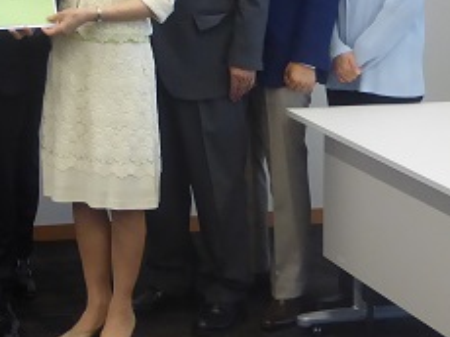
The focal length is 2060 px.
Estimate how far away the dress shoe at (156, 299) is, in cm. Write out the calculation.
Edge pixels: (134, 298), (183, 303)
Real size across the line of sight ~ 16.0 cm
Apparent size = sqrt((183 - 134)**2 + (303 - 298)**2) = 49 px
Depth = focal length * real size / apparent size = 2060 * 16.0 / 49 = 672.7 cm
